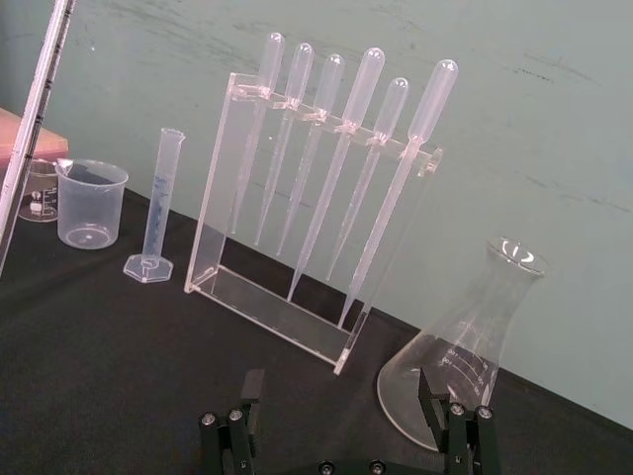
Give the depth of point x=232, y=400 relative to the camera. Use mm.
266 mm
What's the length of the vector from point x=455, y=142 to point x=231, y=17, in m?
0.415 m
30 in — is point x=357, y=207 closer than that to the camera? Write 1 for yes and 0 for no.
1
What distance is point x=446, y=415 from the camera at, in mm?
146 mm
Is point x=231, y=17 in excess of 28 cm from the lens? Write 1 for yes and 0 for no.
1
